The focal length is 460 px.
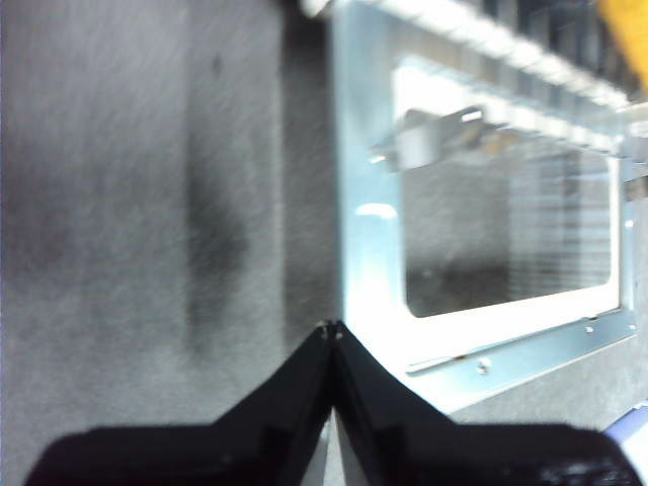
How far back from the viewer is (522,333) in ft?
0.81

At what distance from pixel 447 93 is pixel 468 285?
0.376 ft

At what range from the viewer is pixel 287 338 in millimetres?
199

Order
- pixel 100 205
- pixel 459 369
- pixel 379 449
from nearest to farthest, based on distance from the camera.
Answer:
pixel 379 449 → pixel 100 205 → pixel 459 369

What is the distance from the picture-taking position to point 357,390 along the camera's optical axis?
3.56 inches

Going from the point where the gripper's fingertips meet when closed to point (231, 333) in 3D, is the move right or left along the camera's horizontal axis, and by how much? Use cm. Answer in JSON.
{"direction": "left", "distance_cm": 4.1}

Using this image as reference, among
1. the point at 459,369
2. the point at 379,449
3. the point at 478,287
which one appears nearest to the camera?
the point at 379,449

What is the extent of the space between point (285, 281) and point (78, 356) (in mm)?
81

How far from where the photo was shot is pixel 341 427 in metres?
0.11

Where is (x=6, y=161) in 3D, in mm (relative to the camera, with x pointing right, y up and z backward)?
(-97, 25, -137)

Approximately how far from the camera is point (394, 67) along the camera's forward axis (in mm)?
189

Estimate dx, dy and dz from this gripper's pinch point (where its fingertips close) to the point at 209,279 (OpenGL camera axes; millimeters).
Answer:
(-48, 16, -53)

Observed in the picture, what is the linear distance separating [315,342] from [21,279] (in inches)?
3.70

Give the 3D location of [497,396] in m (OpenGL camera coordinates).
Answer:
(0.111, -0.102, -0.308)

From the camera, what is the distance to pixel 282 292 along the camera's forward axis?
7.75 inches

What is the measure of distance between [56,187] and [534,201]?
289 millimetres

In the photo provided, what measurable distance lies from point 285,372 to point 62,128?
11.0 cm

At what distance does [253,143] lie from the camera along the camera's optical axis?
0.19m

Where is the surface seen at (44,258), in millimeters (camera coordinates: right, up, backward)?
(-89, -5, -143)

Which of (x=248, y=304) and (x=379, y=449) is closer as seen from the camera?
(x=379, y=449)

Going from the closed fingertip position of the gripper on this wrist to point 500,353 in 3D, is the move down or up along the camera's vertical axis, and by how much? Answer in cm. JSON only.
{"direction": "down", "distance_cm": 2.5}

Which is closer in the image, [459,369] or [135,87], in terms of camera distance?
[135,87]

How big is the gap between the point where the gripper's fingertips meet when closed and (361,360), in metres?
0.02

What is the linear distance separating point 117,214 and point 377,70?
0.11 m

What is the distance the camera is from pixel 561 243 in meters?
0.34

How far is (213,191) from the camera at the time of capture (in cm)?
17.7
